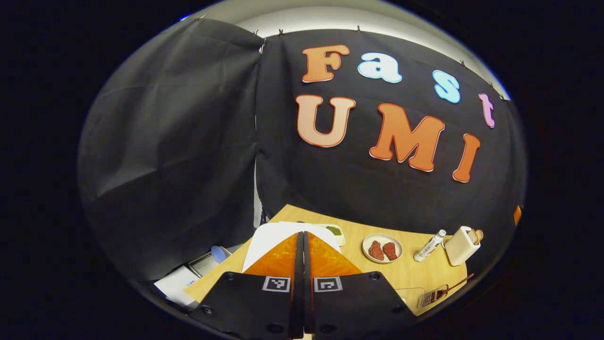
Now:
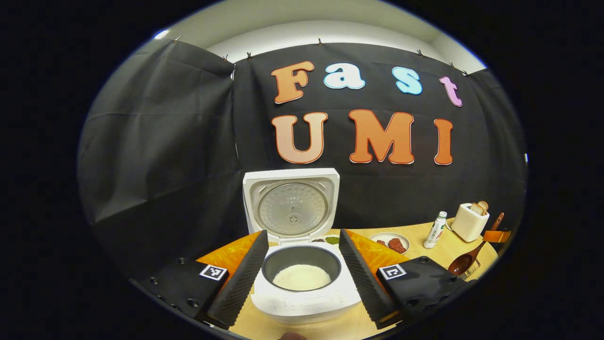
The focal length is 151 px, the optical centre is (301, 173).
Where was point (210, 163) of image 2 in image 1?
[226, 135]
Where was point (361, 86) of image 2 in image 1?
[397, 80]
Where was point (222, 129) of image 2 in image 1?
[243, 101]
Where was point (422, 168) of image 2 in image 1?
[438, 179]
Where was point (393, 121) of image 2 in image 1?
[423, 124]
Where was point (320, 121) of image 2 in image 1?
[347, 108]
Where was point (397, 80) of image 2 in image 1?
[436, 83]
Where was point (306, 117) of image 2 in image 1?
[332, 100]
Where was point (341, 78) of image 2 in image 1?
[377, 68]
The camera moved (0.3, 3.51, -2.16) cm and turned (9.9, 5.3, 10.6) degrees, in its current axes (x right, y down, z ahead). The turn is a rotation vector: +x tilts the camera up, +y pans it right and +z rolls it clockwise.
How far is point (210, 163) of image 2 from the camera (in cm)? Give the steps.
In image 1: (226, 135)
Lens distortion: too large to triangulate
Estimated depth ≈ 71.9 cm
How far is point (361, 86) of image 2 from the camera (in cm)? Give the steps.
In image 1: (397, 80)
Lens distortion: too large to triangulate
Estimated depth ≈ 63.7 cm
